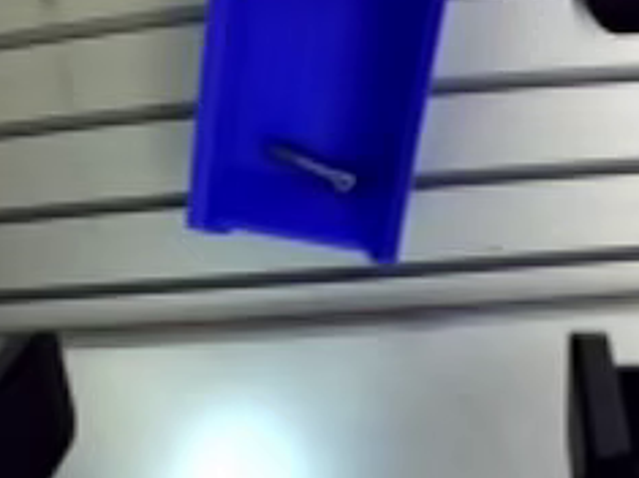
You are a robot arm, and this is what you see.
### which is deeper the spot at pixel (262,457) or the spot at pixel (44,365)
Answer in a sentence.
Of the spot at pixel (262,457) and the spot at pixel (44,365), the one with the larger depth is the spot at pixel (262,457).

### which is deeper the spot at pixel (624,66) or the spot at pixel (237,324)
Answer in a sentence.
Of the spot at pixel (624,66) and the spot at pixel (237,324), the one with the larger depth is the spot at pixel (237,324).

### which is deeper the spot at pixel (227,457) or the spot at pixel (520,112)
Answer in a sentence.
Of the spot at pixel (227,457) and the spot at pixel (520,112), the one with the larger depth is the spot at pixel (227,457).

